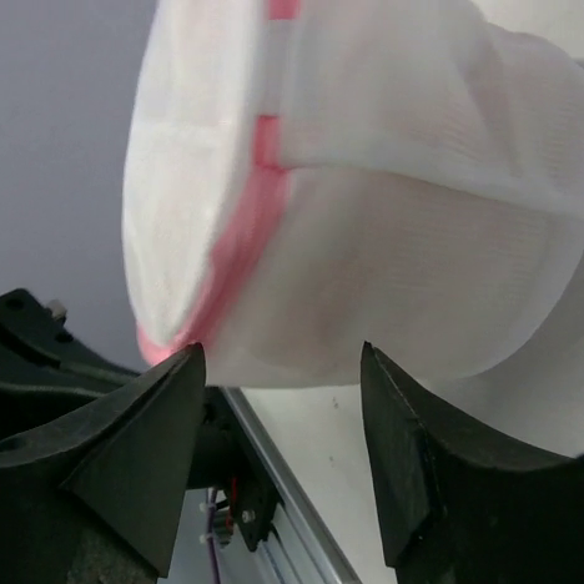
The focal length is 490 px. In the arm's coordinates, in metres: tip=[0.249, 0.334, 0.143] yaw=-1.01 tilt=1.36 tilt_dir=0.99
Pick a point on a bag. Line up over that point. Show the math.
Bag: at (356, 171)
Where the gripper would land: (421, 364)
Error right in the picture ≈ 0.042 m, after correcting for the viewing angle (in raw pixels, the point is left of the landing spot)
Error up in the picture ≈ 0.044 m
Picture right, in the arm's axes = (cos(yaw), sin(yaw)) = (cos(-1.01), sin(-1.01)) = (0.532, -0.847)
Picture up, in the arm's axes = (-sin(yaw), cos(yaw)) = (0.847, 0.532)
Move = error right × picture right + error up × picture up = 0.042 × (0.532, -0.847) + 0.044 × (0.847, 0.532) = (0.060, -0.012) m
New position = tip + move = (0.249, 0.334) + (0.060, -0.012) = (0.309, 0.322) m
Distance to move = √(0.060² + (-0.012)²) = 0.061 m
Lined up before moving (within 0.02 m)? 0.061 ≥ 0.02, so no
